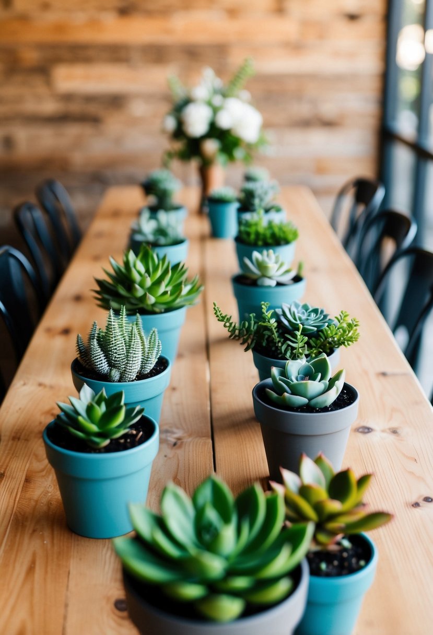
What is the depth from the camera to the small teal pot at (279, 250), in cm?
172.6
